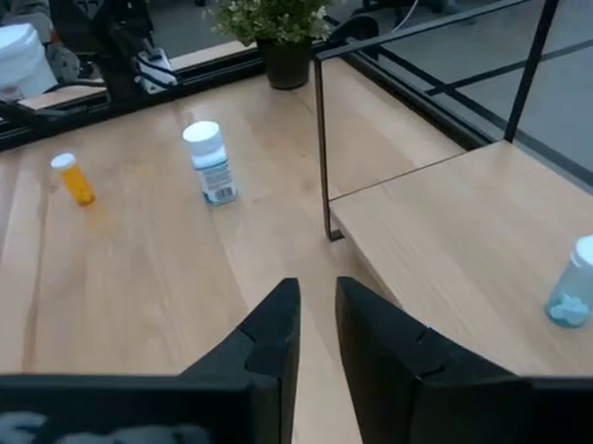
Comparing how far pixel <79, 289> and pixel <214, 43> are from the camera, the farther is pixel <214, 43>.
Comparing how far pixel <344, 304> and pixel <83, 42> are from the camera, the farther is pixel <83, 42>.
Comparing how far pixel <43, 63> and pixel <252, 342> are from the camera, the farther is pixel <43, 63>.
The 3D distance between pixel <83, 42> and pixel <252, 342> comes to 631 millimeters.
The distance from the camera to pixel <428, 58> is 2520 millimeters.
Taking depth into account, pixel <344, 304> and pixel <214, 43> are 3394 millimeters apart.
